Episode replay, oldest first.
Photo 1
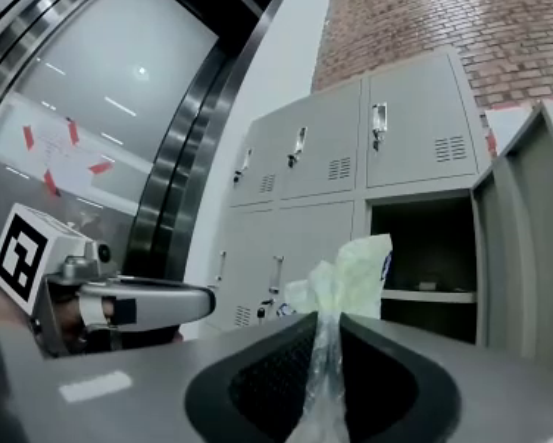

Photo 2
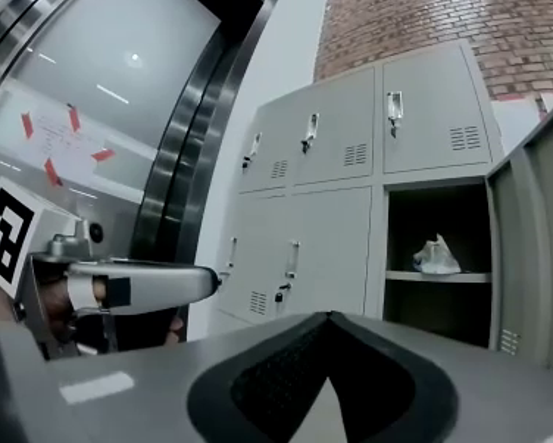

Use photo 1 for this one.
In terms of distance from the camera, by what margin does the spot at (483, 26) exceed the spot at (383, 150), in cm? 14.0cm
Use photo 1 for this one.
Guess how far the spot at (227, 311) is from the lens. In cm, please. 75.6cm
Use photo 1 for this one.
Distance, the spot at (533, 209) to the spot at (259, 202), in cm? 73.5cm
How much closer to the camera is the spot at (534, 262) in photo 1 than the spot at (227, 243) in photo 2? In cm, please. 72.8cm
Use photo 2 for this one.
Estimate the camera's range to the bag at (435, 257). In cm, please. 41.2cm
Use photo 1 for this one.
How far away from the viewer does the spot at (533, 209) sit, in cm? 15.7cm
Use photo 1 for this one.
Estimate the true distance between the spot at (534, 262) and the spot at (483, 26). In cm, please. 155.9cm
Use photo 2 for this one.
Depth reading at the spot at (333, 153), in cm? 62.9cm
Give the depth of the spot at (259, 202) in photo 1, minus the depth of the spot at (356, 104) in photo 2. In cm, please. 17.9cm
